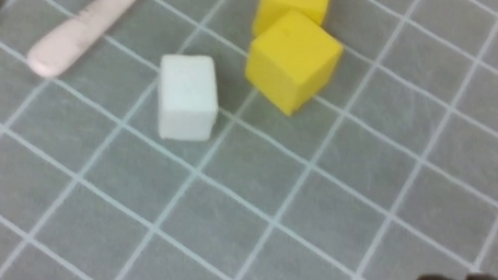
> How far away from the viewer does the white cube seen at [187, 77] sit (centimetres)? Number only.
33.9
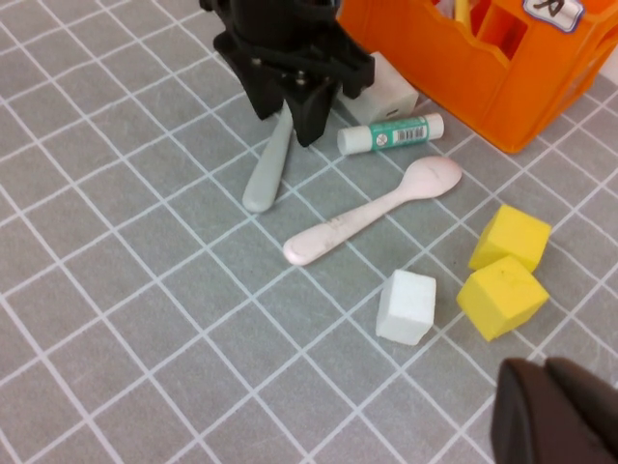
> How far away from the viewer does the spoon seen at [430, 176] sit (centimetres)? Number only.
44.2
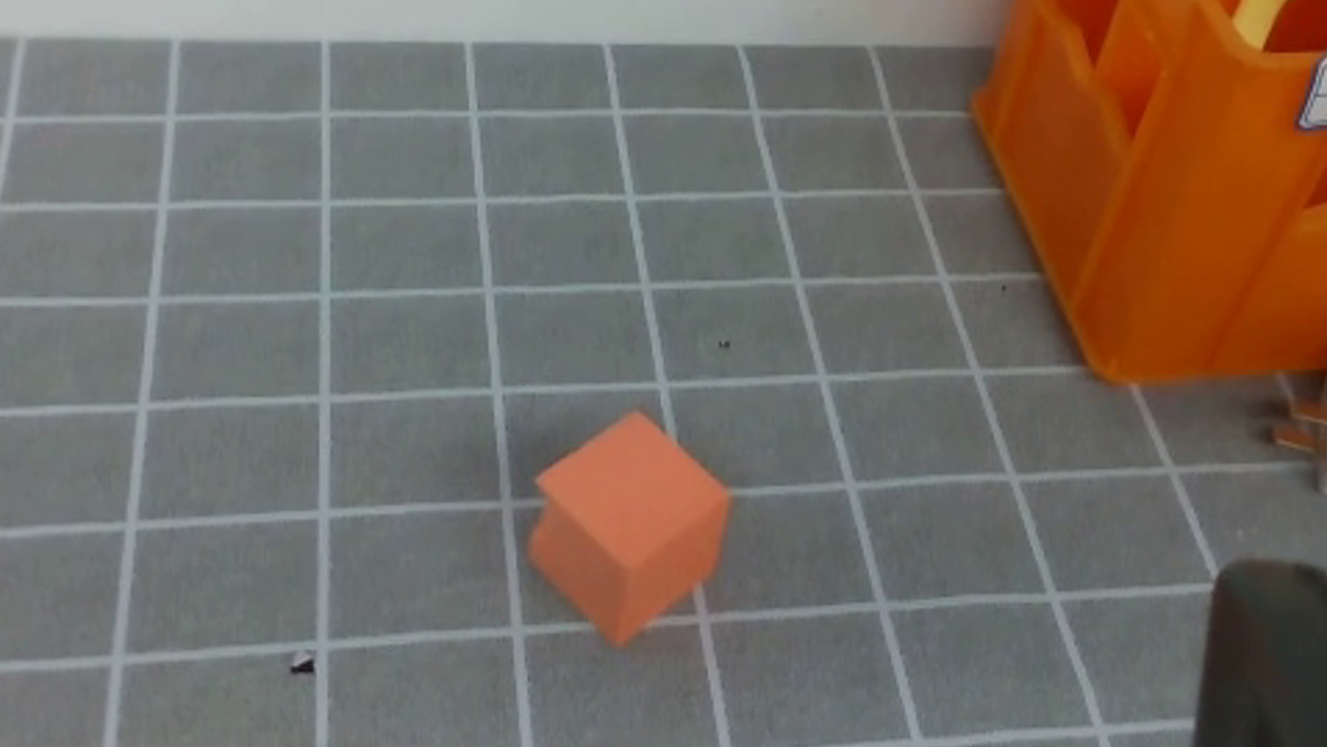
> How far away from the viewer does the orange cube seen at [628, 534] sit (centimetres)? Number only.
43.0
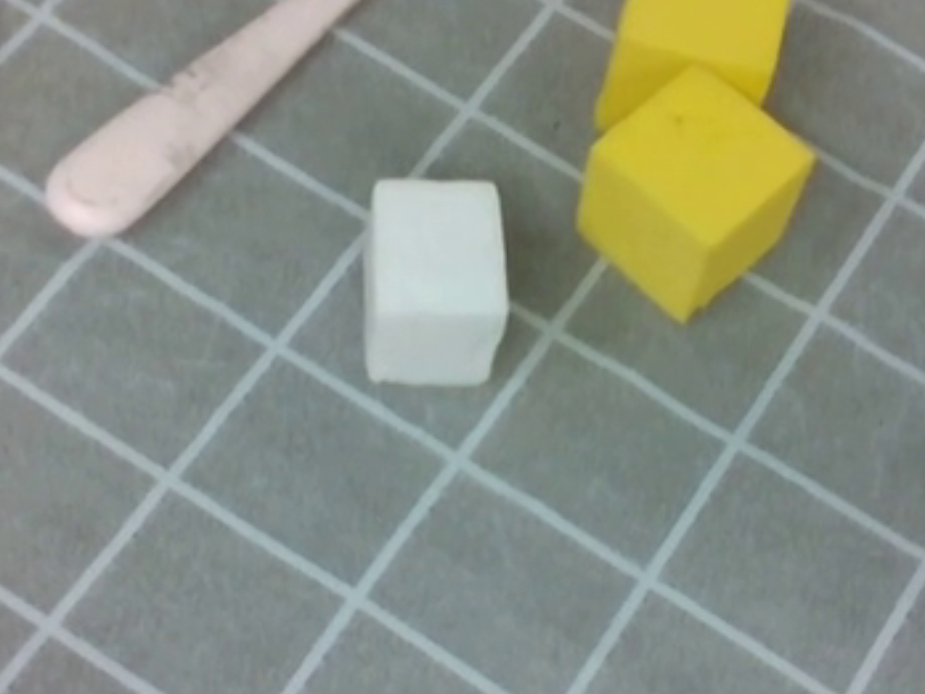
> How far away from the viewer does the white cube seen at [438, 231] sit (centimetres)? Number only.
33.7
